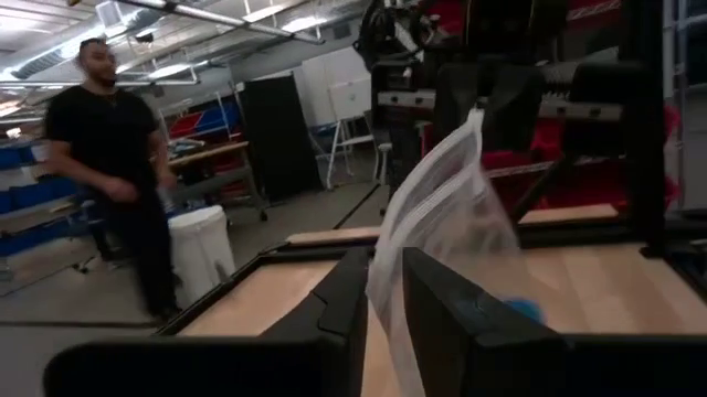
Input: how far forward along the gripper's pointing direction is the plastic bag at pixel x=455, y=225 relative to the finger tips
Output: roughly 0.04 m
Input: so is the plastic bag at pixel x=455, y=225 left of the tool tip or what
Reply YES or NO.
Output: NO
